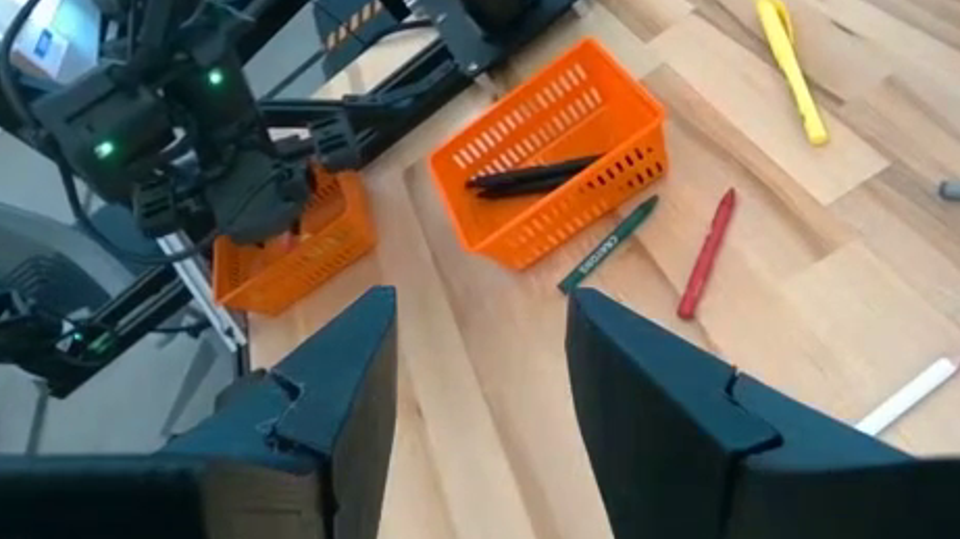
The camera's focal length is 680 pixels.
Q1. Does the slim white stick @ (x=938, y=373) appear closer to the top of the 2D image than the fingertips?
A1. No.

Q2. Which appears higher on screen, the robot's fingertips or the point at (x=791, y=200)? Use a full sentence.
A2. In the frame, the point at (x=791, y=200) appears higher than the robot's fingertips.

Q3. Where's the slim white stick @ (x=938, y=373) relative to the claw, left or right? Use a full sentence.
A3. To center on the slim white stick @ (x=938, y=373), the arm must translate right.

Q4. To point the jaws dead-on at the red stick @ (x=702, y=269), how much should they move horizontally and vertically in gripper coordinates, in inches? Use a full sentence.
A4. To center the red stick @ (x=702, y=269) on the tool axis, the gripper moves 6.0 inches right and 4.8 inches down.

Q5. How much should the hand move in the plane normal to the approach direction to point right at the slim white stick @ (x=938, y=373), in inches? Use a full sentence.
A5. The sideways and vertical offset from the gripper's axis to the slim white stick @ (x=938, y=373) is 8.7 inches right and 4.9 inches down.

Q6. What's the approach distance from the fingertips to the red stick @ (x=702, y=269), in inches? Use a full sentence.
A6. In the gripper's forward direction, the gap from the tips to the red stick @ (x=702, y=269) measures 10.2 inches.

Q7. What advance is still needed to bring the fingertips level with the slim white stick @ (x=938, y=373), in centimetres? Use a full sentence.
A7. The approach depth from the fingertips to the slim white stick @ (x=938, y=373) is about 15.9 centimetres.

